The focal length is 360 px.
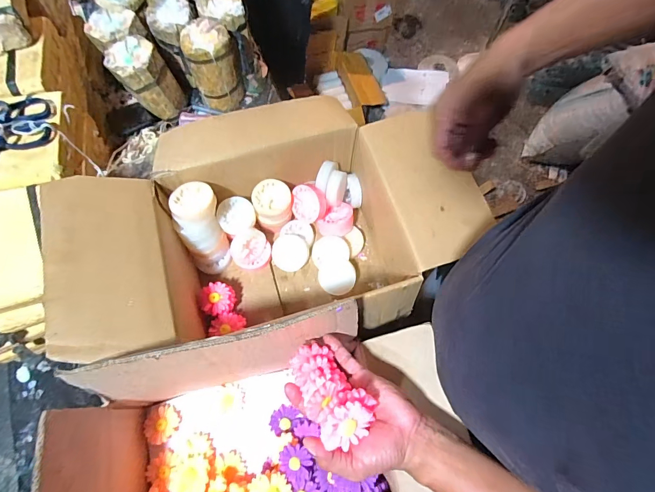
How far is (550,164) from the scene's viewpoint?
157.0 centimetres

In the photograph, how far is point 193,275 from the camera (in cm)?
59.5

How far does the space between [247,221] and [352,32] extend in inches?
51.96

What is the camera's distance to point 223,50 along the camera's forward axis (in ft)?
2.191

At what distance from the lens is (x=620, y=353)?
0.187 metres

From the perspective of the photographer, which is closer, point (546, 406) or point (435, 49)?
point (546, 406)

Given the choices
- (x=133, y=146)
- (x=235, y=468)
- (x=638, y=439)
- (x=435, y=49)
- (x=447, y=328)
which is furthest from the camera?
(x=435, y=49)

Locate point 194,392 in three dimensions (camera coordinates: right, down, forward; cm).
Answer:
(-21.4, 23.7, 57.7)

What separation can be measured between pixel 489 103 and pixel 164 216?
47.0 centimetres

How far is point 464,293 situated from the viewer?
0.324m

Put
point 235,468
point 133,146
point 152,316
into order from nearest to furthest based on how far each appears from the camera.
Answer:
point 152,316 < point 235,468 < point 133,146

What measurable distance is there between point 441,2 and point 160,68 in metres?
1.851

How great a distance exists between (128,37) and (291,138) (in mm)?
378

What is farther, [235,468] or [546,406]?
[235,468]

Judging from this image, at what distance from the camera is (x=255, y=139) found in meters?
0.584

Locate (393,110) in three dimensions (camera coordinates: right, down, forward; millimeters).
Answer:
(299, -609, 1608)

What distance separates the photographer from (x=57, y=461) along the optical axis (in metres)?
0.370

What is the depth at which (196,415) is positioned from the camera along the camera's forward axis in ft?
1.851

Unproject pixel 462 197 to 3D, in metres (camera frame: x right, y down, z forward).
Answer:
(0.197, -0.070, 0.520)

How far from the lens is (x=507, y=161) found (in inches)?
63.45

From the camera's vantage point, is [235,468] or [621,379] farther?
[235,468]

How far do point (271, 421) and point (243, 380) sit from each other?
0.261 feet

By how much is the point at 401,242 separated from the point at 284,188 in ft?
0.755
